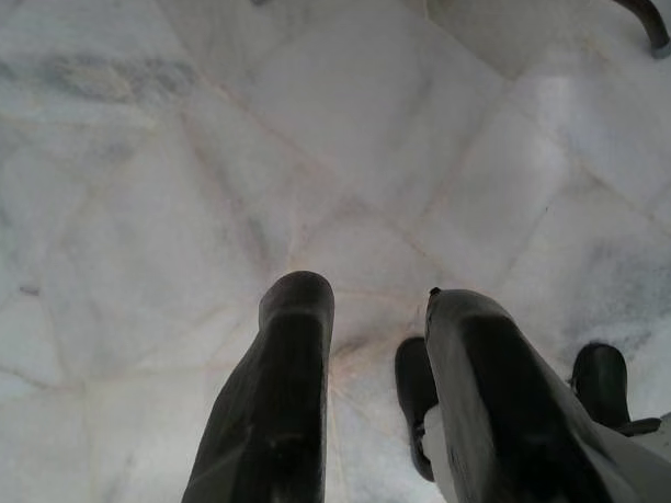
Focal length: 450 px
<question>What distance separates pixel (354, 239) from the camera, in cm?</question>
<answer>64.9 centimeters</answer>
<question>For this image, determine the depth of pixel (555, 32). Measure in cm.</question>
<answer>66.1 centimeters</answer>
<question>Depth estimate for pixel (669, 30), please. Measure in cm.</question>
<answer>65.0 centimeters</answer>
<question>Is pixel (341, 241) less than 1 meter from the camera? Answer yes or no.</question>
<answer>yes</answer>
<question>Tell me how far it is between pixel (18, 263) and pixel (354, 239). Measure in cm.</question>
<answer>51.2 centimeters</answer>
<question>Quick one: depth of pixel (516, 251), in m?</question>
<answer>0.634 meters</answer>
